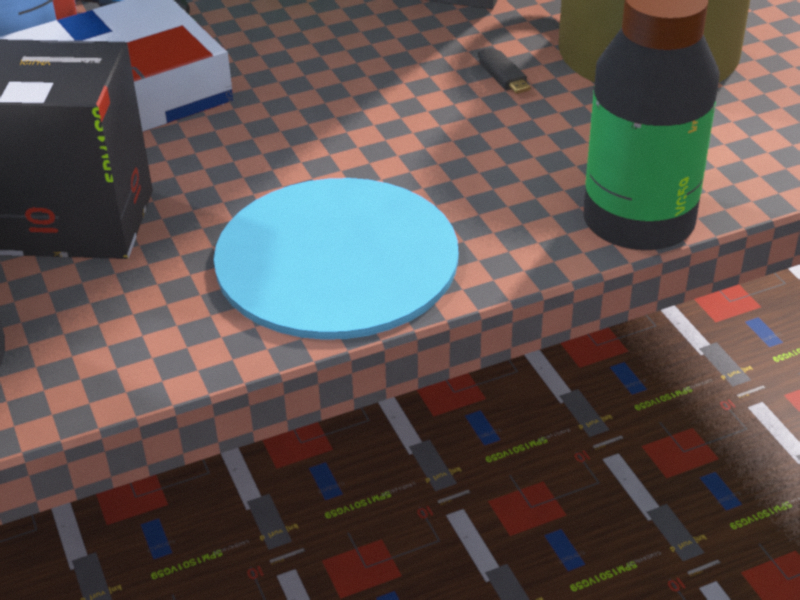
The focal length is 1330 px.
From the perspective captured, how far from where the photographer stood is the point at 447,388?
1.351m

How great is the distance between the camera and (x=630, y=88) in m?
0.491

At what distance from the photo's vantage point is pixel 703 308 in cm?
143.5

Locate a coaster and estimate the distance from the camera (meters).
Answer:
(336, 258), 0.527 meters

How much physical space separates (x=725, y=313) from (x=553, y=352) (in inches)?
7.79

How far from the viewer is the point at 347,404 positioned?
1.657ft

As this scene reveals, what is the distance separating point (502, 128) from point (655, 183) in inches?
4.28

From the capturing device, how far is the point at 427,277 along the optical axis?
0.517m

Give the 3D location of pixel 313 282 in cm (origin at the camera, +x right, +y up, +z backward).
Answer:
(-3.4, 0.7, -51.6)

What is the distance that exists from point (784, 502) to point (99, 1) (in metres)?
0.821

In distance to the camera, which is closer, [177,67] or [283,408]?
[283,408]

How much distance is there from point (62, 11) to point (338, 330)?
250mm

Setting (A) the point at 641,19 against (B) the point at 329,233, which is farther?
(B) the point at 329,233

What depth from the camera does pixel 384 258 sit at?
0.526 meters

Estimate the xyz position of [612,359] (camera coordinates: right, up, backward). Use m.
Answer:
(0.220, -0.062, -1.378)

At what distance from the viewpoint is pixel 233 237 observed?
53.8 centimetres

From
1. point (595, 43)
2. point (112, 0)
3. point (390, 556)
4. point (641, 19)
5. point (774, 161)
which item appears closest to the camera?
point (641, 19)

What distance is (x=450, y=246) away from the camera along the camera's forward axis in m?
0.531
